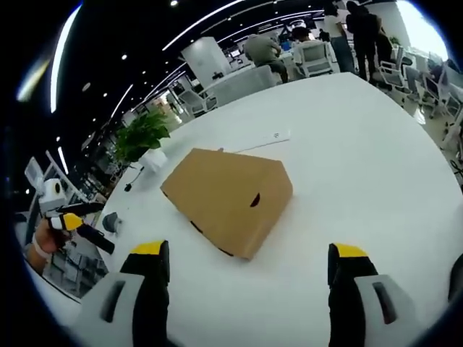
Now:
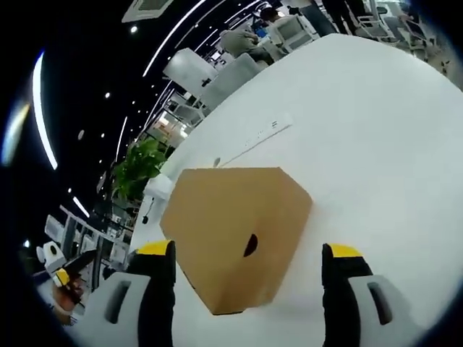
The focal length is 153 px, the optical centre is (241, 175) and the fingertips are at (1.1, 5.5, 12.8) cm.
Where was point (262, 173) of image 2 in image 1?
[266, 163]
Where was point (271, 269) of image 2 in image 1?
[259, 229]
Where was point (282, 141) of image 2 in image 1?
[280, 148]
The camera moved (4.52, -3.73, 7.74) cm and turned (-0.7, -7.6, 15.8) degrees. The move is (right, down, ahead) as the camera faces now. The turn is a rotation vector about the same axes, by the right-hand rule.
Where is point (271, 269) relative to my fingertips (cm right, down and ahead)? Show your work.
In image 1: (259, 229)
Lens distortion: too large to triangulate
Depth by eye ~ 13.6 cm
Right of the camera ~ 3.1 cm
Down from the camera ~ 9.8 cm
Offset = (right, down, depth) - fingertips = (3.1, 9.8, 13.6) - (1.1, 5.5, 12.8) = (2.0, 4.3, 0.8) cm
Would closing now pinch that exact spot? no
